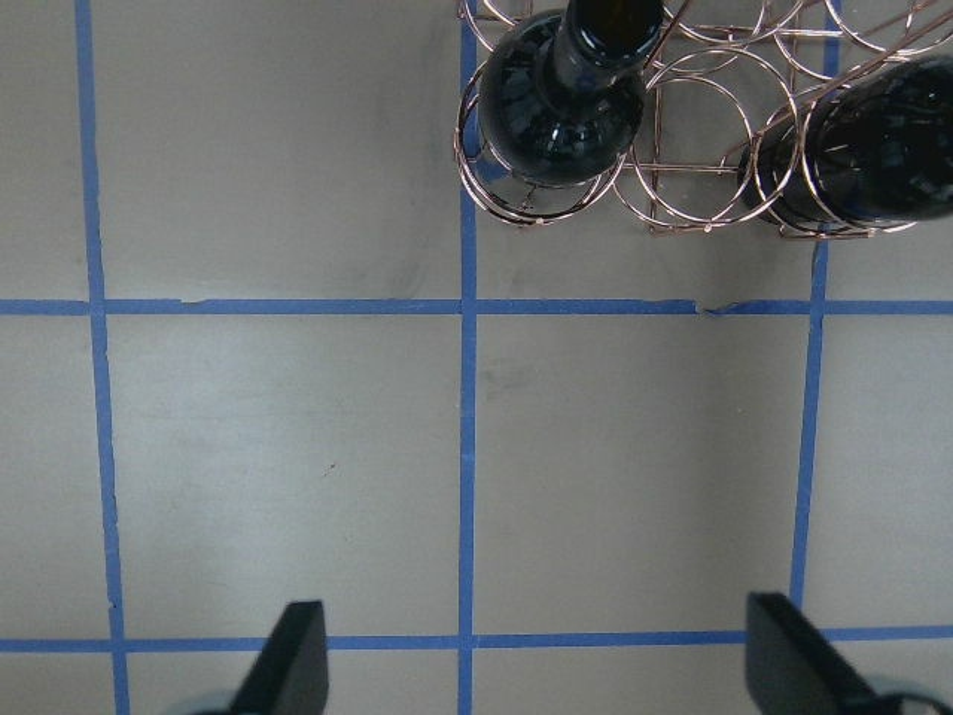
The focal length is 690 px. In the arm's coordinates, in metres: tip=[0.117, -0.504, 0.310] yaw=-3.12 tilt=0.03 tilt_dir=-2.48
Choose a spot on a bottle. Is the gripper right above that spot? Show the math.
Bottle: pixel (560, 85)
Where the gripper would land: (487, 409)
Error right in the image ≈ 0.021 m
Error up in the image ≈ 0.150 m
Image right, in the arm's axes = (cos(yaw), sin(yaw)) = (cos(-3.12), sin(-3.12)) = (-1.000, -0.022)
Image up, in the arm's axes = (-sin(yaw), cos(yaw)) = (0.022, -1.000)
Move = error right × image right + error up × image up = 0.021 × (-1.000, -0.022) + 0.150 × (0.022, -1.000) = (-0.018, -0.150) m
Target = tip + move = (0.117, -0.504) + (-0.018, -0.150) = (0.099, -0.654) m
Distance to move = √((-0.018)² + (-0.150)²) = 0.151 m
Lined up (within 0.02 m)? 0.151 ≥ 0.02, so no
